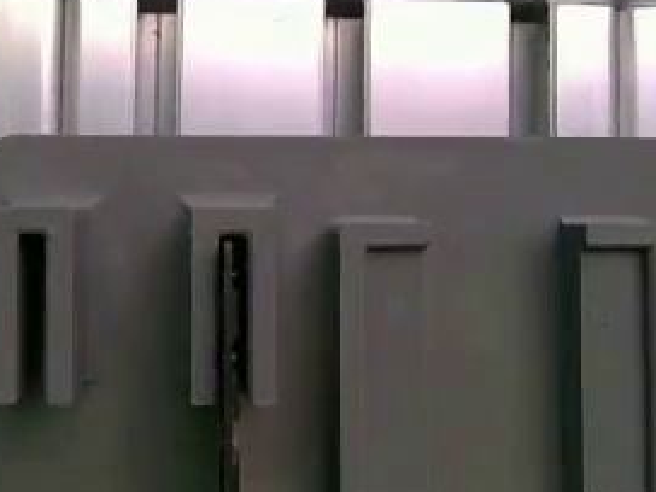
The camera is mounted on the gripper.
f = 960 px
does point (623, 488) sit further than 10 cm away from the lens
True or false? True.
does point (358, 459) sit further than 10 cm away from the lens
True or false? True.
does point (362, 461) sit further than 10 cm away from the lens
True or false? True.
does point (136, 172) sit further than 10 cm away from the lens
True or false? True.
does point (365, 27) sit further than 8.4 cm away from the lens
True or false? True.
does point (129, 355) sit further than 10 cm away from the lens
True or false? True.
